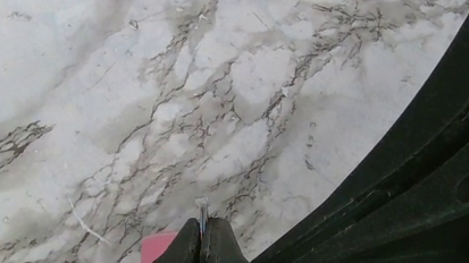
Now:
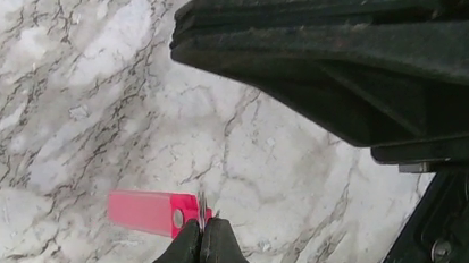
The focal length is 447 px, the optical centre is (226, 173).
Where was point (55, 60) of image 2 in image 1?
[190, 159]
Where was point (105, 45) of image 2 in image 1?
[229, 153]
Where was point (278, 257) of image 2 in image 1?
out of view
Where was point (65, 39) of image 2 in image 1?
[200, 144]
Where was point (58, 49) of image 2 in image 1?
[194, 151]
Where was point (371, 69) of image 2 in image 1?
moved
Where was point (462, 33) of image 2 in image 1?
moved
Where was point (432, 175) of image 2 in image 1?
out of view
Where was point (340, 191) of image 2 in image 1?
out of view
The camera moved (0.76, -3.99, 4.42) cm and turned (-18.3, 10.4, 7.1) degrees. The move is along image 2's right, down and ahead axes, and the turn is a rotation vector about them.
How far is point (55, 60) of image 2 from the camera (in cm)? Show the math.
In image 1: (190, 159)
Lens distortion: small
Corrected for the turn = (190, 159) rotated by (18.3, -10.4, -7.1) degrees = (90, 17)
Parallax in y = 17 - 60 = -43 px
Pixels from centre = 17 - 173 = -156 px
Depth = (focal length · move down - pixels from centre · move ahead) / parallax = (447 · (-3.99) - (-156) · 4.42) / (-43) = (-1783.53 - (-689.52)) / (-43) = -1094.01 / (-43) = 25.4 cm
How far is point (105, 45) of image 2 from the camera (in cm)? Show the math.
In image 1: (229, 153)
Lens distortion: small
Corrected for the turn = (229, 153) rotated by (18.3, -10.4, -7.1) degrees = (132, 6)
Parallax in y = 6 - 45 = -39 px
Pixels from centre = 6 - 173 = -167 px
Depth = (focal length · move down - pixels from centre · move ahead) / parallax = (447 · (-3.99) - (-167) · 4.42) / (-39) = (-1783.53 - (-738.14)) / (-39) = -1045.39 / (-39) = 26.8 cm
